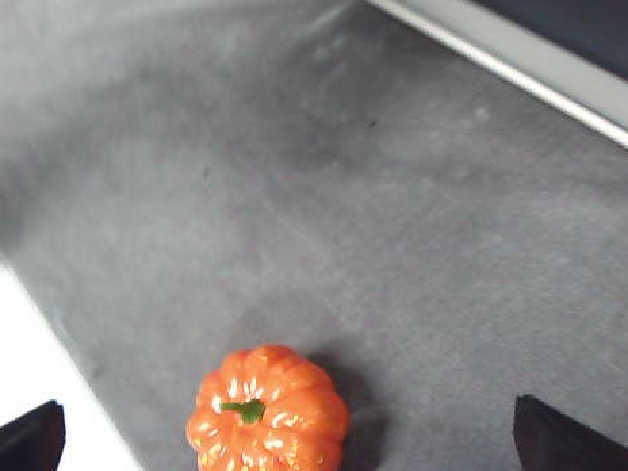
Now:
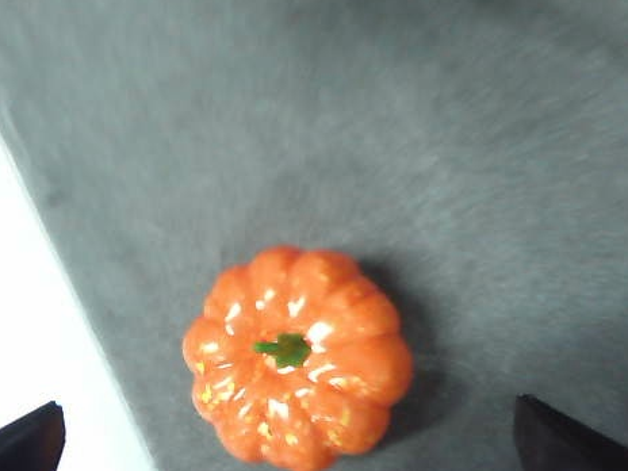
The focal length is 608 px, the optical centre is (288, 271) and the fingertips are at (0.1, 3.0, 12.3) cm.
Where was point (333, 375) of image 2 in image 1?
[282, 420]
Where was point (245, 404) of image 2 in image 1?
[230, 457]
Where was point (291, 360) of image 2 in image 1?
[252, 416]
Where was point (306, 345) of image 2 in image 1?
[259, 403]
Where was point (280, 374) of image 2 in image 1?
[248, 429]
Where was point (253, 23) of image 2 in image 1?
[209, 223]
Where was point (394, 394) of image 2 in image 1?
[332, 427]
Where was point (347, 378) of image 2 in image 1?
[290, 418]
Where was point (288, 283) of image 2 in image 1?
[243, 368]
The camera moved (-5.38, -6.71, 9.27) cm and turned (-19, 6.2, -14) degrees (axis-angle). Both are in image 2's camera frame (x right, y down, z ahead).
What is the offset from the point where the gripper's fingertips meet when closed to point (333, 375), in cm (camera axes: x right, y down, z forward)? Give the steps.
Match in image 1: (282, 420)
Lens distortion: small
Without the rotation = (282, 420) rotated by (19, -6.2, 14) degrees = (206, 204)
Disparity in y = 204 - 375 = -171 px
Pixels from centre = 204 - 271 = -67 px
Depth = (focal length · move down - pixels from centre · move ahead) / disparity = (608 · (-6.71) - (-67) · 9.27) / (-171) = (-4079.68 - (-621.09)) / (-171) = -3458.59 / (-171) = 20.2 cm
Right of the camera = (x - centre x) · depth / focal length = (333 - 288) · 20.2 / 608 = 1.5 cm
Down from the camera = (y - centre y) · depth / focal length = (375 - 271) · 20.2 / 608 = 3.5 cm
Offset = (right, down, depth) - fingertips = (1.5, 3.5, 20.2) - (0.1, 3.0, 12.3) = (1.4, 0.5, 7.9) cm
Between the fingers? no
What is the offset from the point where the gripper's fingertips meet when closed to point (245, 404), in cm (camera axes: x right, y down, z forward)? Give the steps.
Match in image 1: (230, 457)
Lens distortion: small
Without the rotation = (230, 457) rotated by (19, -6.2, 14) degrees = (148, 226)
Disparity in y = 226 - 404 = -178 px
Pixels from centre = 226 - 271 = -45 px
Depth = (focal length · move down - pixels from centre · move ahead) / disparity = (608 · (-6.71) - (-45) · 9.27) / (-178) = (-4079.68 - (-417.15)) / (-178) = -3662.53 / (-178) = 20.6 cm
Right of the camera = (x - centre x) · depth / focal length = (245 - 288) · 20.6 / 608 = -1.5 cm
Down from the camera = (y - centre y) · depth / focal length = (404 - 271) · 20.6 / 608 = 4.5 cm
Offset = (right, down, depth) - fingertips = (-1.5, 4.5, 20.6) - (0.1, 3.0, 12.3) = (-1.6, 1.5, 8.3) cm
Between the fingers? no
